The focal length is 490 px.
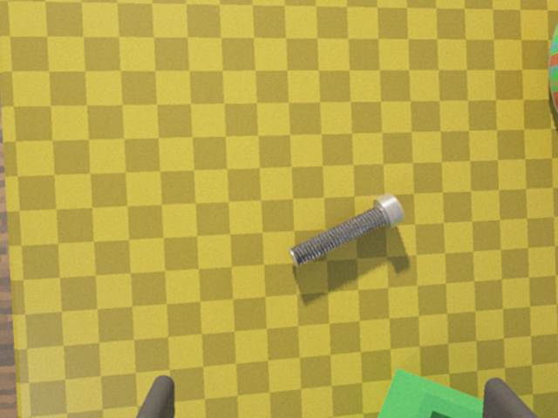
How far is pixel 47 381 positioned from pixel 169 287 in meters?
0.05

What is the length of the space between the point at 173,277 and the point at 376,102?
3.97 inches

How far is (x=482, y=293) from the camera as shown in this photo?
19.7 centimetres

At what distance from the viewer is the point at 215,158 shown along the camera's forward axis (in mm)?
180

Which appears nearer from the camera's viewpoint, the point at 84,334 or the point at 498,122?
the point at 84,334

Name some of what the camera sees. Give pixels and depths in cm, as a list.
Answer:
- bolt (350, 229): 17.8 cm

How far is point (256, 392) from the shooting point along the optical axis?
18.3 centimetres

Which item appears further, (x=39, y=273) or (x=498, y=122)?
(x=498, y=122)

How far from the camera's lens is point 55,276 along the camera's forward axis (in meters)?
0.17

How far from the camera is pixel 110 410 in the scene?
0.17 metres

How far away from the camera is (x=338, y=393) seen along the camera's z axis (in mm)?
188

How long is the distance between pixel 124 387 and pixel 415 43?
16.9 cm

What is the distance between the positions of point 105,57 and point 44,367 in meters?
0.11

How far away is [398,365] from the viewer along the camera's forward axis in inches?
7.55

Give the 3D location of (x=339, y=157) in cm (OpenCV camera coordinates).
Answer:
(2.3, -2.0, 18.7)

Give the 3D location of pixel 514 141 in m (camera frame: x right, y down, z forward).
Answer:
(0.095, -0.027, 0.198)

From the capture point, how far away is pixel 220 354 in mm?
181
